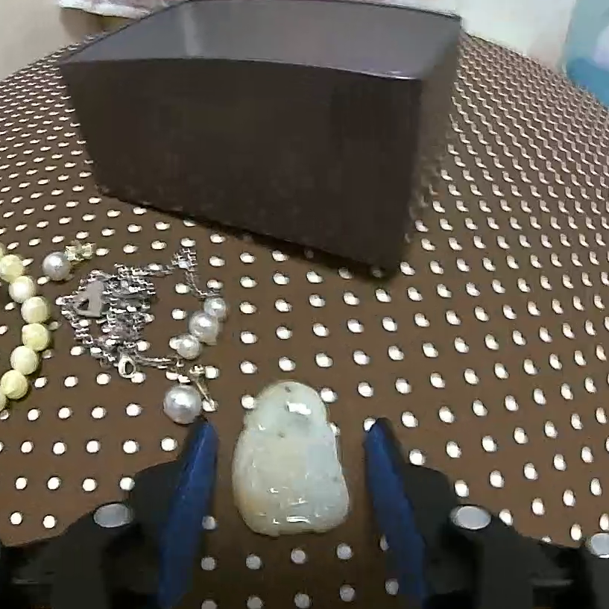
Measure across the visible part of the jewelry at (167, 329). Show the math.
True size ≈ 4.3 cm
Opposite edges: (112, 365), (220, 296)
Size in pixels = √((220 − 112)² + (365 − 296)²) = 128 px
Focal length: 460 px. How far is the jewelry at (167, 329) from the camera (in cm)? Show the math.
Distance from the camera = focal length × true size / size in pixels = 460 × 4.3 / 128 = 15.5 cm
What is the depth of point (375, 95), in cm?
11.0
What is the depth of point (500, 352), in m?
0.15
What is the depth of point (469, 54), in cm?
32.9
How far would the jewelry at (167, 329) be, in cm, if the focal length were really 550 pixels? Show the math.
Distance from the camera = focal length × true size / size in pixels = 550 × 4.3 / 128 = 18.5 cm
